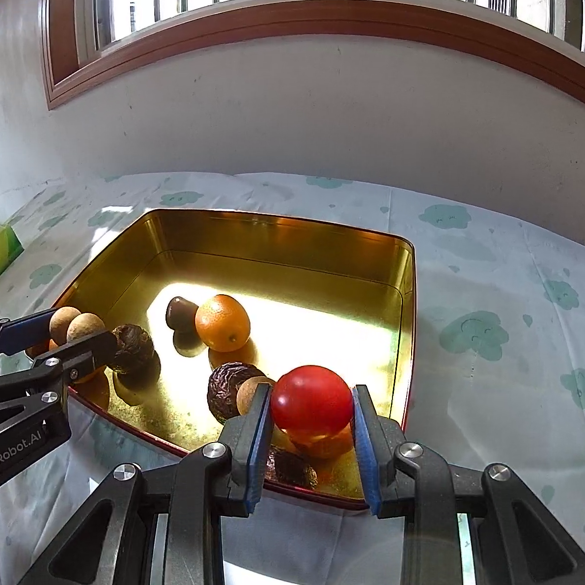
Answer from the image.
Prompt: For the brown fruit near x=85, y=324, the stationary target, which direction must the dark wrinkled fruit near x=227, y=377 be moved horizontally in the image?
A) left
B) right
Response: A

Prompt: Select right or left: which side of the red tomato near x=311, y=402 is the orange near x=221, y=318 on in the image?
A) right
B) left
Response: B

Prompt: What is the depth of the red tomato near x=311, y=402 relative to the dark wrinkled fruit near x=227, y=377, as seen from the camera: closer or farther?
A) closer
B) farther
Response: A

